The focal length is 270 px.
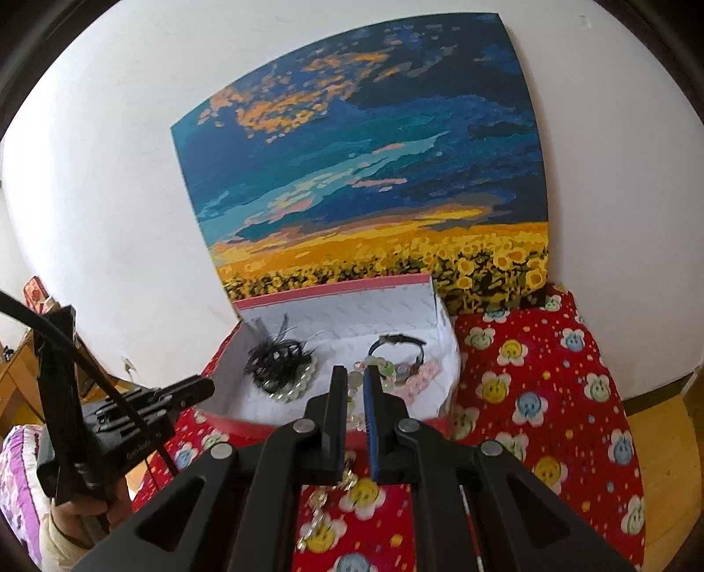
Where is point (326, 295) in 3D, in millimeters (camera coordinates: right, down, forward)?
(-32, -12, 328)

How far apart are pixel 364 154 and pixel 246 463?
0.991 feet

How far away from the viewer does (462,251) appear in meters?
0.30

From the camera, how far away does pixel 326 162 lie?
28.5 cm

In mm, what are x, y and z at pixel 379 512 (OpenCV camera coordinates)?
(22, 173, 175)

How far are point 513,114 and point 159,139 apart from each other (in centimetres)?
54.9

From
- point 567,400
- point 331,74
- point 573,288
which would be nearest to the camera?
point 567,400

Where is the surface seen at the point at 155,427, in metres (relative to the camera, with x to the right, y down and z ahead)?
(-0.128, 0.079, 0.126)

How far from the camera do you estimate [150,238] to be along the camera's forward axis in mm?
469

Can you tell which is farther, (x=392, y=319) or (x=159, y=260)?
(x=159, y=260)

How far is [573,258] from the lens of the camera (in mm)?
301

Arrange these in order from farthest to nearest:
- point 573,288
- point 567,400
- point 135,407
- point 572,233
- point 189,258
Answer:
point 189,258
point 573,288
point 572,233
point 567,400
point 135,407

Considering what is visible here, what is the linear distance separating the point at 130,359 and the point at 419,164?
1359mm

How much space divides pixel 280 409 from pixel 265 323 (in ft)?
0.45

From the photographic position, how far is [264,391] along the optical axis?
30.3 cm

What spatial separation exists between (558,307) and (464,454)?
0.33m

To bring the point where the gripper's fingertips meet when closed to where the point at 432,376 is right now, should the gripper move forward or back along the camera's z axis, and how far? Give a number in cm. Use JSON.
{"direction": "forward", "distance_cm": 13.9}

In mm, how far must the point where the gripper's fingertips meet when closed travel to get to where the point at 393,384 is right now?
159

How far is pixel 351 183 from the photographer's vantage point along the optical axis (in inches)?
11.51

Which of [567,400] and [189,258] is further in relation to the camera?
[189,258]

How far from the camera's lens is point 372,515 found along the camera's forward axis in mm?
174

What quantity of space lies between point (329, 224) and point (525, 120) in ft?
0.90

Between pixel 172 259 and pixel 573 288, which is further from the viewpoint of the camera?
pixel 172 259

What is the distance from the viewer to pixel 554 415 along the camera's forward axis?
186 millimetres

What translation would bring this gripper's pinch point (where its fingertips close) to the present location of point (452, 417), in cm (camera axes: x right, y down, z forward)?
(9.4, 7.1, 10.0)

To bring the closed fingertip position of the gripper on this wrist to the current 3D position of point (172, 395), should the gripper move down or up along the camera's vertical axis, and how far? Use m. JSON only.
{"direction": "down", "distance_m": 0.036}

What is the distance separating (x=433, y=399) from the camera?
0.818 feet
